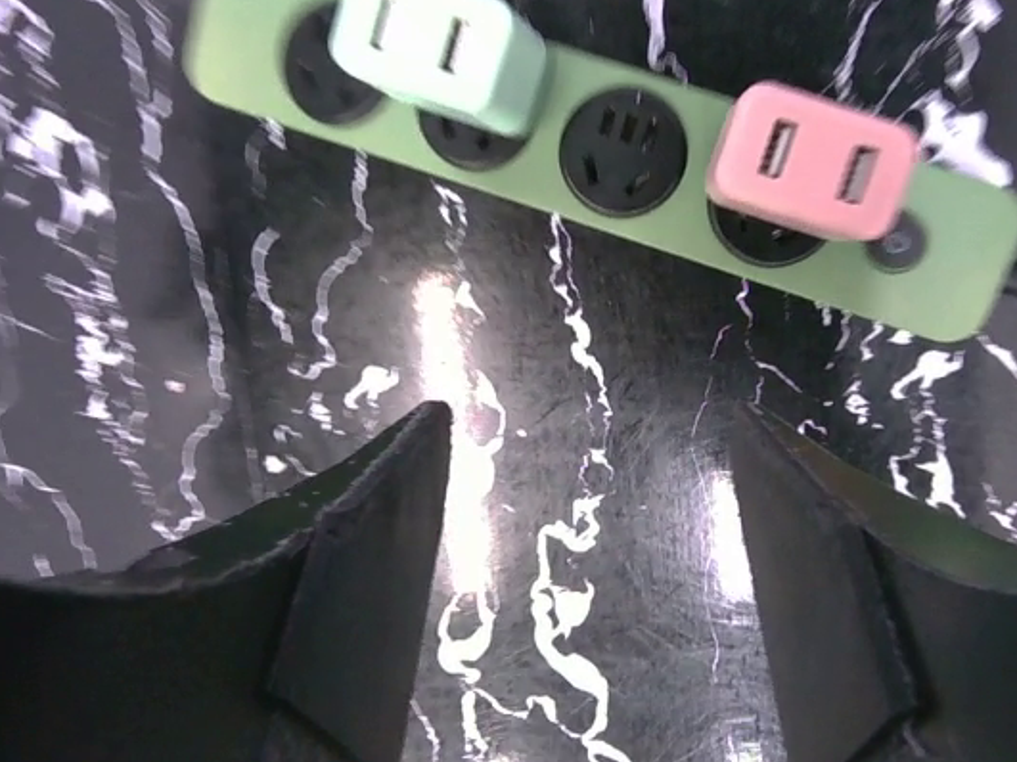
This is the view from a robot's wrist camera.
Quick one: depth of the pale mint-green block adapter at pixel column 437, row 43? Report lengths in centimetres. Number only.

16.9

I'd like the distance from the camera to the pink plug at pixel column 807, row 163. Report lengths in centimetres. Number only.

16.2

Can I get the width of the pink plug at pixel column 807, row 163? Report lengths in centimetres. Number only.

2.8

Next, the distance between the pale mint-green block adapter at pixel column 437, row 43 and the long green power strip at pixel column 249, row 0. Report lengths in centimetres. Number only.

9.2

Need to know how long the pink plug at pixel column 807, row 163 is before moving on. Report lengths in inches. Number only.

1.6

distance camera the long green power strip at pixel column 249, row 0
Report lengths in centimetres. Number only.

22.2

